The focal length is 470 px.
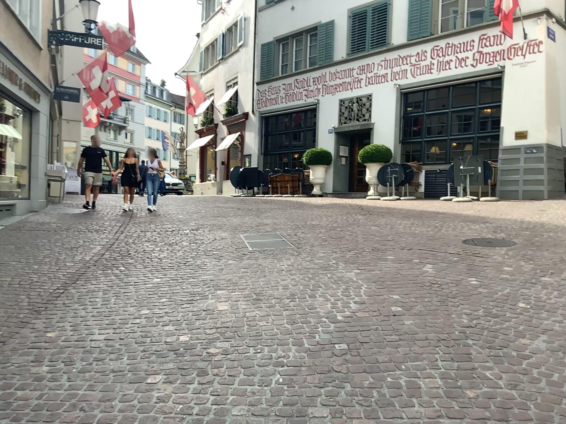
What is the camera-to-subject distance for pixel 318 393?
2.74 metres

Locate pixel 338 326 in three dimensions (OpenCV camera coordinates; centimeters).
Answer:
(48, 91, 375)

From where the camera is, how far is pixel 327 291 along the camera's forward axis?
185 inches

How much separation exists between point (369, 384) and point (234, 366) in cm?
87

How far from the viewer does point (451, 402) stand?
263cm

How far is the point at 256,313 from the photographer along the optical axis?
4078 mm

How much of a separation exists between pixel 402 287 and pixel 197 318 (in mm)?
2110

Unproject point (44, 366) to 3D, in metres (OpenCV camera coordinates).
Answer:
(-1.56, 1.03, 3.15)

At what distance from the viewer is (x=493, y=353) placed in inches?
126

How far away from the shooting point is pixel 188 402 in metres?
2.66

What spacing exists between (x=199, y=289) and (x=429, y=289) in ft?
7.62

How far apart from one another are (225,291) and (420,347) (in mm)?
2092

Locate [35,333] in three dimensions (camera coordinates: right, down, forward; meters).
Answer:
(-1.92, 0.96, 3.72)

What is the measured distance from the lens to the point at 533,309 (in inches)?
160

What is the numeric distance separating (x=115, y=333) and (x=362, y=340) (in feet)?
6.29

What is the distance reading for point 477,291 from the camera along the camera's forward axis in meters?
4.58

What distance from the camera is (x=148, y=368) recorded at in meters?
3.08
